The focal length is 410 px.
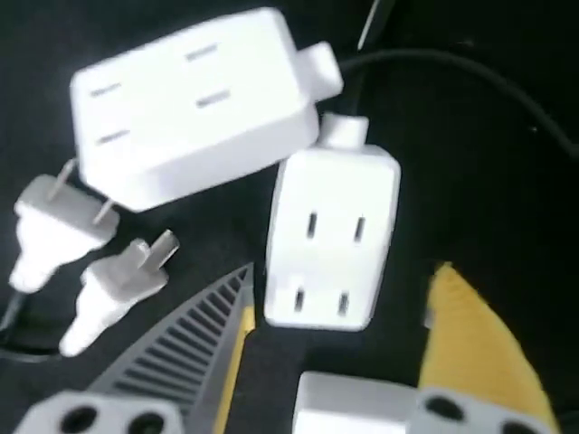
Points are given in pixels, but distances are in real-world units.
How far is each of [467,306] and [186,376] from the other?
6.7 cm

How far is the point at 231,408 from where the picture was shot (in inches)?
6.10

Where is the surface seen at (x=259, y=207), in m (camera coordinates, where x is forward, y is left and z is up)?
(0.119, 0.006, 0.001)

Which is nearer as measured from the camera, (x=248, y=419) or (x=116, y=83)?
(x=116, y=83)

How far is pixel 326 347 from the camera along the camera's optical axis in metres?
0.141

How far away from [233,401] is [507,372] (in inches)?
4.07

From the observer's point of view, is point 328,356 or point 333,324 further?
point 328,356

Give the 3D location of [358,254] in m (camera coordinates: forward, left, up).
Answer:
(0.104, -0.020, -0.011)

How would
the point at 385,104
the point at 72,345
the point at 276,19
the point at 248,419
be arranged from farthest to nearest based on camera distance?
1. the point at 248,419
2. the point at 72,345
3. the point at 385,104
4. the point at 276,19

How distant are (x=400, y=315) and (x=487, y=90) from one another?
0.072m

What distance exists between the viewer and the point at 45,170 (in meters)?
0.115

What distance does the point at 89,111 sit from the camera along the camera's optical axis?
89 millimetres

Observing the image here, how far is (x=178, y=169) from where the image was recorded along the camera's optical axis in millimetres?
90

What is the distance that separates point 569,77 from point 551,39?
0.011 metres

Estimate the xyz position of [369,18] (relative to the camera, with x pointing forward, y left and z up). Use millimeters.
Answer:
(97, -21, 45)

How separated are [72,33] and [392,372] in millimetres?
141

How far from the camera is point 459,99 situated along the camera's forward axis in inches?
4.12

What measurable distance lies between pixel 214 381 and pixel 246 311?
0.087 feet

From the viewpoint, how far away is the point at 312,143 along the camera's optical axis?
9.6cm

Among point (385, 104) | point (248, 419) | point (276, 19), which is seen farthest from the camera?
point (248, 419)

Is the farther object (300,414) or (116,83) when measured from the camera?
(300,414)

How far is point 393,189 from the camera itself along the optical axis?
0.099 m

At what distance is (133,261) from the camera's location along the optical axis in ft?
0.372
